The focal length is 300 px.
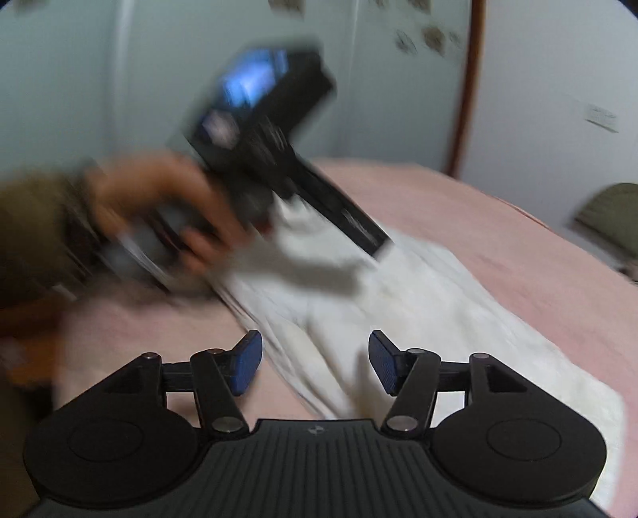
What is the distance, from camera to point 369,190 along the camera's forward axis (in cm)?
48.0

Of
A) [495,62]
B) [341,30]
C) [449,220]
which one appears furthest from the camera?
[495,62]

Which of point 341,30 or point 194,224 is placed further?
point 341,30

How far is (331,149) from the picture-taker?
3.751 ft

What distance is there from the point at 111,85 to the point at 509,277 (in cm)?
100.7

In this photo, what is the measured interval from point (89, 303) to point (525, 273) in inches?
18.68

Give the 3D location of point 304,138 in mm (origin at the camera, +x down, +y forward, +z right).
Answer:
(-509, 1045, -60)

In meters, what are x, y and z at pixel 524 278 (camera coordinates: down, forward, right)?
(0.007, 0.305, 0.249)

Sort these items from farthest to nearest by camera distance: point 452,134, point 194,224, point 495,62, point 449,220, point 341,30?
point 452,134
point 495,62
point 341,30
point 449,220
point 194,224

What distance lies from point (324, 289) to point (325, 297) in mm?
10

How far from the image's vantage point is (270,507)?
0.124 feet

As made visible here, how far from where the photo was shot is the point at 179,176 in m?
0.175

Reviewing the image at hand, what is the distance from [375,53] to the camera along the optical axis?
0.994m

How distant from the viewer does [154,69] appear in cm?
61.1

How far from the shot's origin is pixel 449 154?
60.08 inches

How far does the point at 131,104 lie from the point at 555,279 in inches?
41.10

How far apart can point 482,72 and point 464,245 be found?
1510 millimetres

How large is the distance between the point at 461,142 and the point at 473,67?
47.2cm

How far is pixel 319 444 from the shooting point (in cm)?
5.2

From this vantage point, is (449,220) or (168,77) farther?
(168,77)

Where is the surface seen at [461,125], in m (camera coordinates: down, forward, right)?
(-0.833, 1.402, 0.794)

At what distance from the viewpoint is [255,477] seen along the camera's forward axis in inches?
1.67
